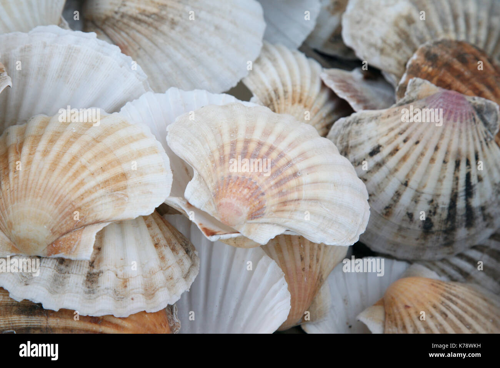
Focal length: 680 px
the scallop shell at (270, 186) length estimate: 4.3 inches
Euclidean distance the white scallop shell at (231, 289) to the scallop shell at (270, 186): 2.6 inches
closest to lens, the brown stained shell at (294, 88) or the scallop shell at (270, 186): The scallop shell
